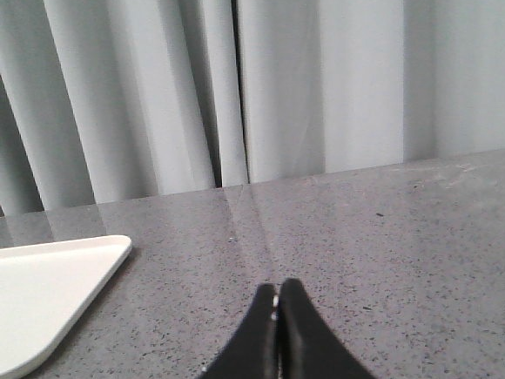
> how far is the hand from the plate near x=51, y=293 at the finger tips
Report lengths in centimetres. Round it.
About 35 cm.
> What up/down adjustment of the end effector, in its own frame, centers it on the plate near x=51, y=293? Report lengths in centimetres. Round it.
Down: 15 cm.
